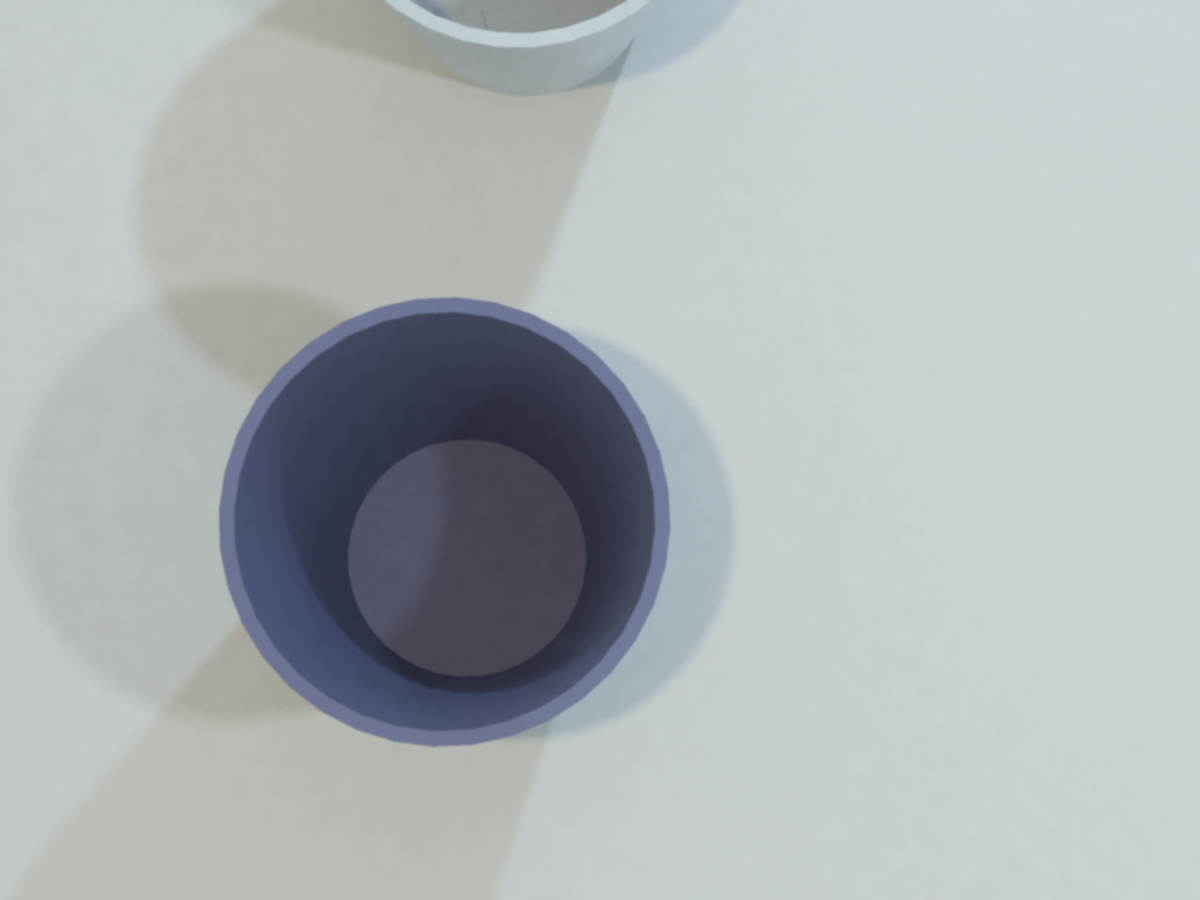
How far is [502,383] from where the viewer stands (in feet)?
1.636

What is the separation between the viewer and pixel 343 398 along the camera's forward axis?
48.6cm

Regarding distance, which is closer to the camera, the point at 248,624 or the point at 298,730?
the point at 248,624

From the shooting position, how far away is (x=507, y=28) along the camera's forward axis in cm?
55.9

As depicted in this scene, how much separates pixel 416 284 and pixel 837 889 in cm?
17.3

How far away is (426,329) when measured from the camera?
46.7 cm

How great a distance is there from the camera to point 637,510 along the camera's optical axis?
0.472 meters

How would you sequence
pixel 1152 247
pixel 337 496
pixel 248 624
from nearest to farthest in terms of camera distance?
pixel 248 624
pixel 337 496
pixel 1152 247

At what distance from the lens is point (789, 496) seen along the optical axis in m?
0.550

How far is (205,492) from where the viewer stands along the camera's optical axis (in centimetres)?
54.8

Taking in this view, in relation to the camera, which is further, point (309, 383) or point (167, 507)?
point (167, 507)

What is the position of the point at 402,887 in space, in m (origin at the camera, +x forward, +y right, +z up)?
(0.537, -0.046, -0.101)

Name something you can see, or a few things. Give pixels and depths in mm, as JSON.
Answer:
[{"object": "cup", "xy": [444, 521], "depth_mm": 544}]

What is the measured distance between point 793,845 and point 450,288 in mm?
154

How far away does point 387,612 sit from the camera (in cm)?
54.1

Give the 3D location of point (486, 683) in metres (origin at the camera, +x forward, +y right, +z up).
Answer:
(0.521, -0.025, -0.052)

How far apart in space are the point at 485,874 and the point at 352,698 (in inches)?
3.75

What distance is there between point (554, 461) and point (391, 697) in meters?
0.079
